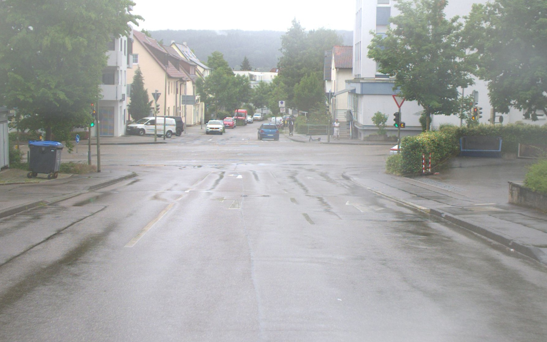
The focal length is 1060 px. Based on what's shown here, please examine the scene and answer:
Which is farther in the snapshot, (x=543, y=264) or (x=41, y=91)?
(x=41, y=91)

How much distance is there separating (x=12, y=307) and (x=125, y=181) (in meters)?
27.6

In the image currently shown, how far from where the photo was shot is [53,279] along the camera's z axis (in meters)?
11.5

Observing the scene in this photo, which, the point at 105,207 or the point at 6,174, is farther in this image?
the point at 6,174

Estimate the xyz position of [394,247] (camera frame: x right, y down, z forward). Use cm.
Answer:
(174, 110, 1531)

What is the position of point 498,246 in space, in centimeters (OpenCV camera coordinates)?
(365, 122, 1724)

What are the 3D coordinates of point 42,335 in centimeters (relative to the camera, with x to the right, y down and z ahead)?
(-181, 128, 832)

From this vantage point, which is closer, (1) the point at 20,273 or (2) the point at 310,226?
(1) the point at 20,273

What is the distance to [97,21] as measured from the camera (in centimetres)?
4368

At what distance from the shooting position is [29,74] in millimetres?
40498

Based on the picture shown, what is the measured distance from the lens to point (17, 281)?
11587 mm

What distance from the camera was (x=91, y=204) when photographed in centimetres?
2437

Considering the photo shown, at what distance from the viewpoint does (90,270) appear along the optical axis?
40.5 feet

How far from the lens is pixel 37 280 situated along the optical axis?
11.6 metres

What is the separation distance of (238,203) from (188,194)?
14.1ft

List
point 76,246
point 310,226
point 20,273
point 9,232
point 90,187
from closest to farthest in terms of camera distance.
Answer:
point 20,273 < point 76,246 < point 9,232 < point 310,226 < point 90,187

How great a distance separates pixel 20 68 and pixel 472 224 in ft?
95.1

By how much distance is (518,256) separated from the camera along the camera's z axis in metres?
14.9

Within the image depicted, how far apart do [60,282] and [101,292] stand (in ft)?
2.85

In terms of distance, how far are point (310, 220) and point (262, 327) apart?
11.7 m

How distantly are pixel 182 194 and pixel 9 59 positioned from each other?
1559 centimetres

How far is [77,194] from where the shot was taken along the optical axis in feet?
93.3

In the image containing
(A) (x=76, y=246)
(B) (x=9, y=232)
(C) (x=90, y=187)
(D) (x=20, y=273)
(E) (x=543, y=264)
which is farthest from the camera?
(C) (x=90, y=187)
